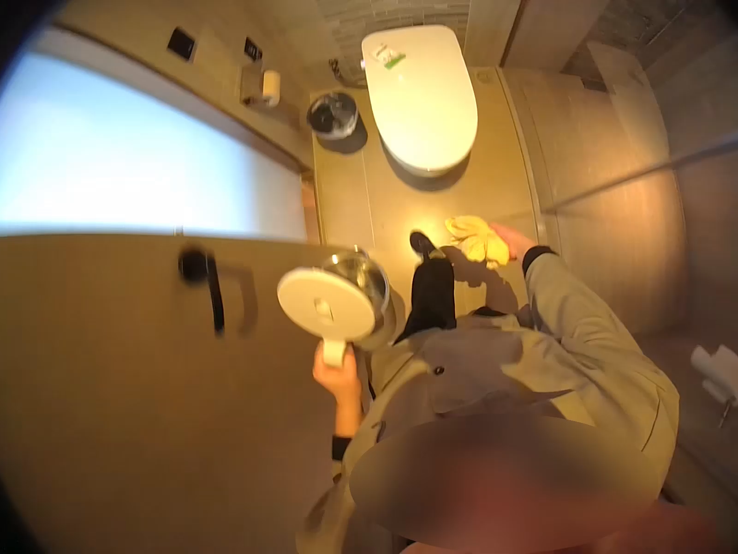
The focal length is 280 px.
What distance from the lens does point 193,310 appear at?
37.2 centimetres

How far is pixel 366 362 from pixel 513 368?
0.43 meters

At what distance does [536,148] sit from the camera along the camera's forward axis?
109.7 centimetres

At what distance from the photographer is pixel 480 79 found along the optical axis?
3.725 ft

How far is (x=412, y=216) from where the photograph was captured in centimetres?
128.7

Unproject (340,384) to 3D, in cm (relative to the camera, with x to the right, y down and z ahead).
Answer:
(-4.5, 16.2, 40.9)

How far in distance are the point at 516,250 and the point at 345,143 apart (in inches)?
39.83

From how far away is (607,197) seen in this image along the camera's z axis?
3.306ft

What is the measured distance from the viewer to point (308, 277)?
0.32 meters

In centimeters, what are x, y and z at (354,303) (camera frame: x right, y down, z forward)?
(-1.7, 3.1, 33.2)

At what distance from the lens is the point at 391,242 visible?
4.286 ft

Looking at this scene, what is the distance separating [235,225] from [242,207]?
6.5cm

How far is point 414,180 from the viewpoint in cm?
125.5

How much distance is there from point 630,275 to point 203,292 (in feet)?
5.70

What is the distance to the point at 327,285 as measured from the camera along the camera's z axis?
0.33m

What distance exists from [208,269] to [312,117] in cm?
97.0

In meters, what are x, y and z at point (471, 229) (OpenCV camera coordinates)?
(0.241, -0.115, 0.632)
